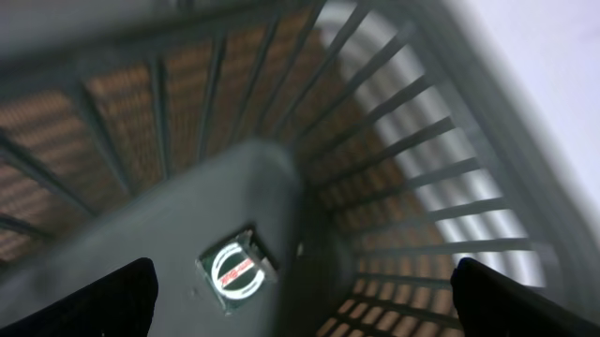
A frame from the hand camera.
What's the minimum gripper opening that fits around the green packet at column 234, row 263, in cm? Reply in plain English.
The breadth of the green packet at column 234, row 263 is about 6.7 centimeters.
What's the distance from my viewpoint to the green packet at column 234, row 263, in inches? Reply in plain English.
From the lens, the green packet at column 234, row 263 is about 13.2 inches away.
